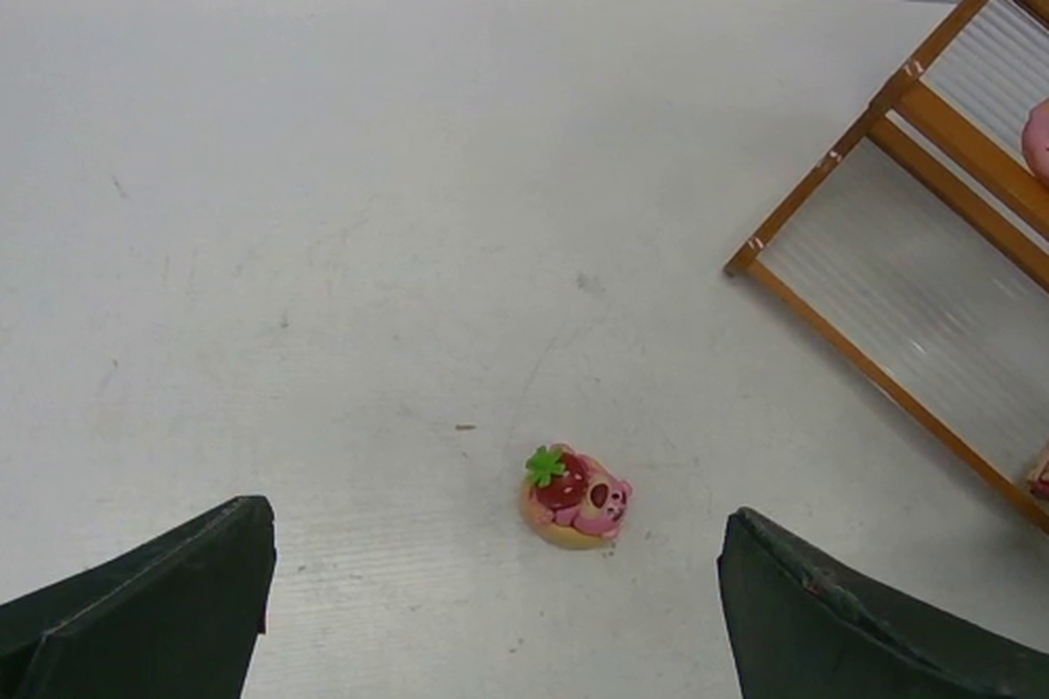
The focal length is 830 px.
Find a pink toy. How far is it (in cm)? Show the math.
Position in the image: (574, 503)
Endpoints: (527, 478), (621, 524)
Span in pixels = sqrt((621 - 527)**2 + (524 - 478)**2) = 105 px
Physical span ~ 6.0 cm
Distance from the camera = focal length * physical span / span in pixels = 830 * 6.0 / 105 = 47.4 cm
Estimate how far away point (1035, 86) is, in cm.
45.8
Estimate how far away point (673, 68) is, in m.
0.61
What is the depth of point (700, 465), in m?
0.52
